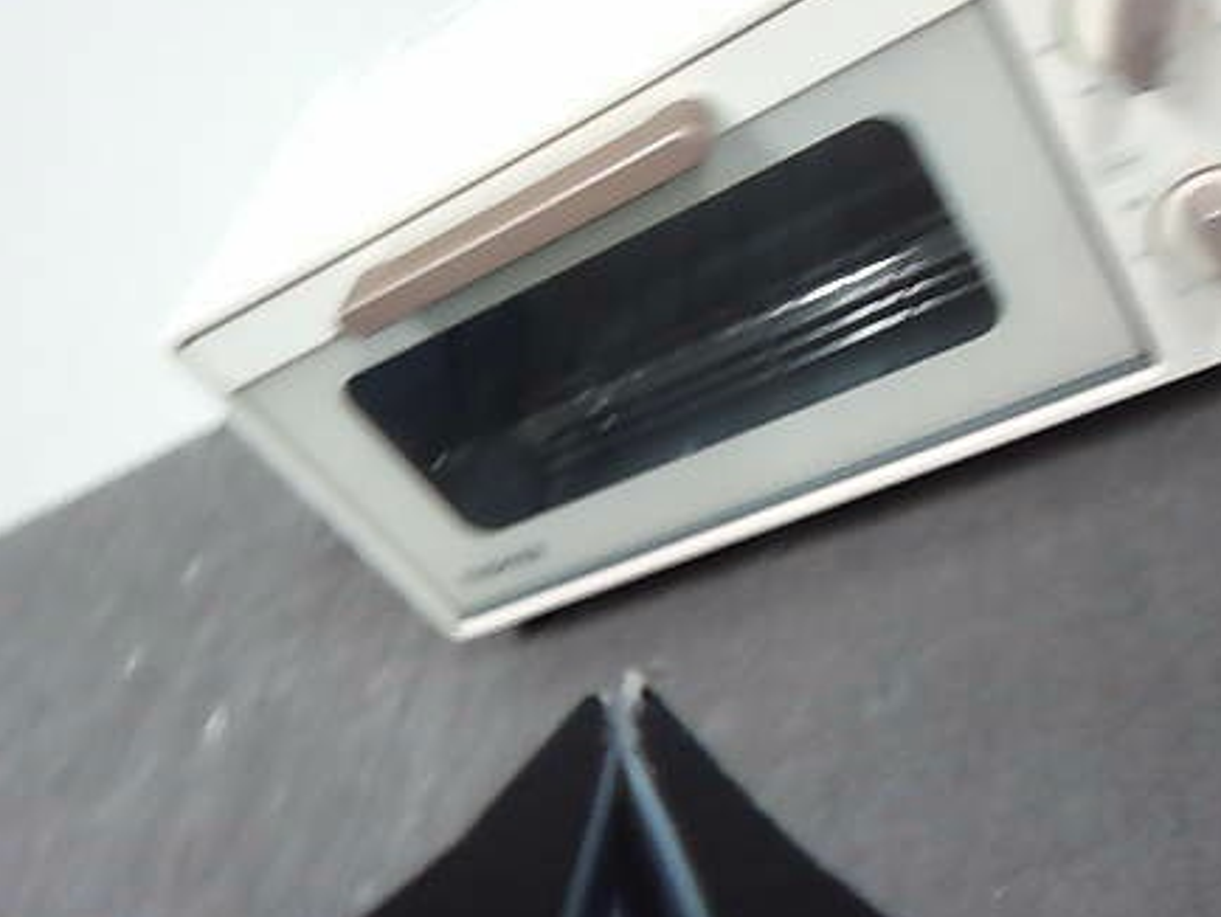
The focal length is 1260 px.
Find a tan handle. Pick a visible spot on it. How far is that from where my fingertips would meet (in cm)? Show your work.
Where the fingertips would meet: pixel (629, 721), depth ≈ 13.4 cm
Tan handle: pixel (668, 144), depth ≈ 35.0 cm
Forward = object depth - fingertip depth = 35.0 - 13.4 = 21.6 cm
Right of the fingertips ≈ 1.1 cm
Down from the fingertips ≈ -11.8 cm
Distance = sqrt(forward^2 + right^2 + down^2) = sqrt(21.6^2 + 1.1^2 + (-11.8)^2) = 24.6 cm
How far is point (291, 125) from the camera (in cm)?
81.3
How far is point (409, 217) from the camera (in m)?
0.397
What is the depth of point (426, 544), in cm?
50.1
